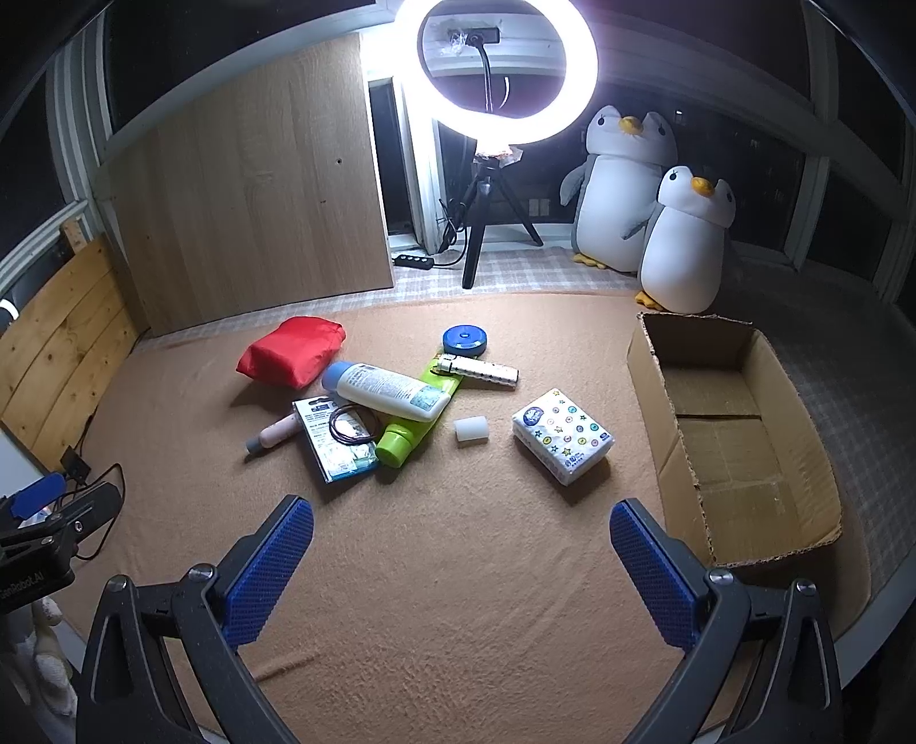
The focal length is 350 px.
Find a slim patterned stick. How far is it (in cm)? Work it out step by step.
Location: (478, 369)
Opposite edges: (434, 361), (518, 379)
Apparent span = √((518 - 434)² + (379 - 361)²) = 86 px
Physical span ≈ 8.6 cm
Depth = focal length · physical span / apparent span = 350 · 8.6 / 86 = 35.0 cm
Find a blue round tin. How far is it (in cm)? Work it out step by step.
Location: (465, 339)
Opposite edges: (442, 341), (486, 341)
Apparent span = 486 - 442 = 44 px
Physical span ≈ 5.0 cm
Depth = focal length · physical span / apparent span = 350 · 5.0 / 44 = 39.8 cm
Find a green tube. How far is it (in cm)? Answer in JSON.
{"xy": [409, 433], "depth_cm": 30.4}
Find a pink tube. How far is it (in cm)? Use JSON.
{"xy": [275, 432], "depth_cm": 32.4}
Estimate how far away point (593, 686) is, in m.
0.169
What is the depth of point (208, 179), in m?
0.376
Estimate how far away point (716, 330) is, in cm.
31.7
